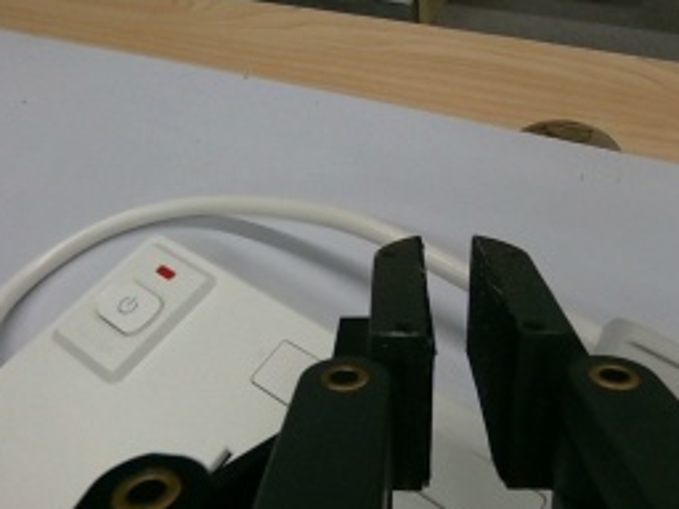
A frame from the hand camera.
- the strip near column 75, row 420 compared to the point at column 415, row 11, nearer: the strip near column 75, row 420
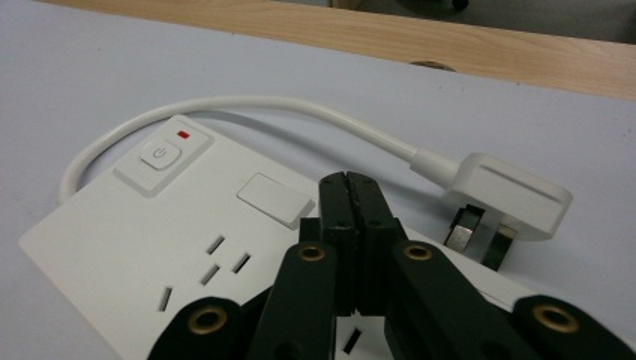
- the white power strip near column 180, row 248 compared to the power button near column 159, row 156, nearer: the white power strip
